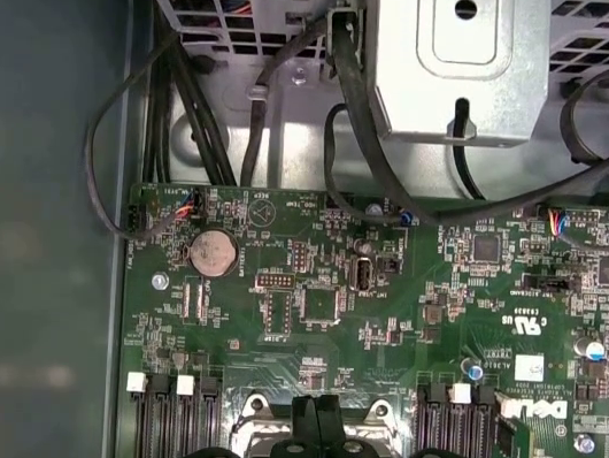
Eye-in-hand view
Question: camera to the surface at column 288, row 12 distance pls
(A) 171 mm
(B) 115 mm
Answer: (A)

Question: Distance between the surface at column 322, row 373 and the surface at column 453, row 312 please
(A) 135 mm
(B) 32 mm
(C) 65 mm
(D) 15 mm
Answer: (C)

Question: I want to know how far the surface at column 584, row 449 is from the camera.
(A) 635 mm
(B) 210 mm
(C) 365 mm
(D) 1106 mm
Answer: (B)

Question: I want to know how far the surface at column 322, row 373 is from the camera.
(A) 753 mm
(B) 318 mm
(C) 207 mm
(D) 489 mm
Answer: (C)

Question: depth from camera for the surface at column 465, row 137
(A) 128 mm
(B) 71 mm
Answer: (A)

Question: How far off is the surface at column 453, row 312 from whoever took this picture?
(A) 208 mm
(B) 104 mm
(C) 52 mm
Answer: (A)

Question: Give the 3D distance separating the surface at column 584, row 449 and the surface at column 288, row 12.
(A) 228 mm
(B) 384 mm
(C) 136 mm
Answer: (A)

